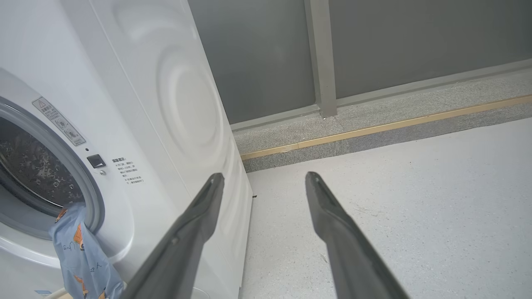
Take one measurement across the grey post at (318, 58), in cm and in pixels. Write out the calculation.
Real span ≈ 9.9 cm
Edges: (311, 59), (332, 57)
Apparent span = sqrt((332 - 311)^2 + (59 - 57)^2) = 21 px
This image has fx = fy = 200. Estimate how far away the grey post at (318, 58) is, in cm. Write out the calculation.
Depth = focal length * real span / apparent span = 200 * 9.9 / 21 = 94.3 cm
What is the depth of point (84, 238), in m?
0.399
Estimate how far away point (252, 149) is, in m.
1.058
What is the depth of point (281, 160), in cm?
104.2
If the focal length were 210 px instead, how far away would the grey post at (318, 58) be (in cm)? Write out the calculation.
Depth = focal length * real span / apparent span = 210 * 9.9 / 21 = 99.0 cm
